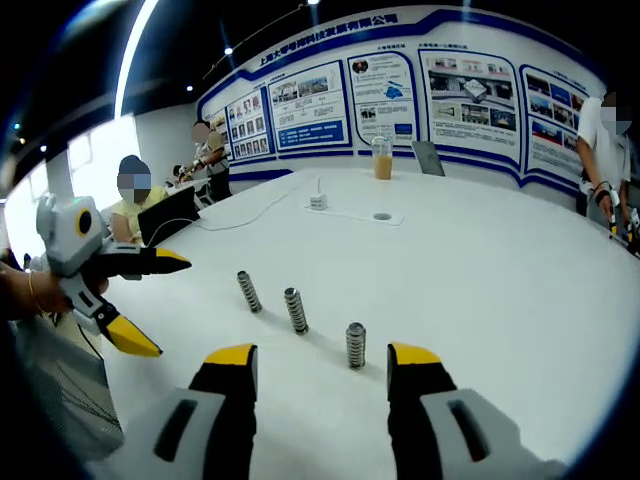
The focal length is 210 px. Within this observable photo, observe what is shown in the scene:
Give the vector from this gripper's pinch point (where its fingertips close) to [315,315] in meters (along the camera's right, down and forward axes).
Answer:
(-0.014, 0.018, 0.112)

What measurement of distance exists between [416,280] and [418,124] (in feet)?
6.51

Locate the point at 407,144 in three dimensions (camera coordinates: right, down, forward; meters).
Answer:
(0.834, -1.023, 1.801)

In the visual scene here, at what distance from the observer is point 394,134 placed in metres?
1.82

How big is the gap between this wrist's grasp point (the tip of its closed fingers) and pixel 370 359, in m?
0.08

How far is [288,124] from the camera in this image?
2442 mm

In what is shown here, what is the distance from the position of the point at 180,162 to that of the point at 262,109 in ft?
8.19

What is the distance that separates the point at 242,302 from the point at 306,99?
262.4 cm

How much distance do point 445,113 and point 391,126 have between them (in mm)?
582

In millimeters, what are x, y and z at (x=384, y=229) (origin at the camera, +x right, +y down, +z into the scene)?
(122, -35, 410)

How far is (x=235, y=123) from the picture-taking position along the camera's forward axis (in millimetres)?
2943

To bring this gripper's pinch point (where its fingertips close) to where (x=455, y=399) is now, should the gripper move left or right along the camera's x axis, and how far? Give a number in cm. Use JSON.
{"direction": "right", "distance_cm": 4.2}

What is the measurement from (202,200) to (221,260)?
6.898 feet

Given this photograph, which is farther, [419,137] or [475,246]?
[419,137]

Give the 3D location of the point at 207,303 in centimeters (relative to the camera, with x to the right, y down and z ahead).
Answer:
(-17.2, 8.3, 26.9)

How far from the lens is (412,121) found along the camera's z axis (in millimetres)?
1637

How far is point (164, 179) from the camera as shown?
3.40 m

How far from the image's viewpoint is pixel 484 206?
0.48 metres

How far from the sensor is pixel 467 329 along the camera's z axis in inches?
7.12

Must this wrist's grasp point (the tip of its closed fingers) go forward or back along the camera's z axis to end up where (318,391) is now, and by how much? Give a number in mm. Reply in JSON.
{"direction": "forward", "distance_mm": 29}

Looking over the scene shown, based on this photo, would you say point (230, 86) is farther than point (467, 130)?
Yes

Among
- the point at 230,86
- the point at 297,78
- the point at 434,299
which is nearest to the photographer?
the point at 434,299

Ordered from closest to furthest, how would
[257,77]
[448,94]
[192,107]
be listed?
[448,94]
[257,77]
[192,107]

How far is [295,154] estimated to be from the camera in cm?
265.9

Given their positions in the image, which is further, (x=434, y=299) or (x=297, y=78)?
(x=297, y=78)

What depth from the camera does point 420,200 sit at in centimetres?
54.7

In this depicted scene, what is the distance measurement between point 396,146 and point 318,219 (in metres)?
1.85
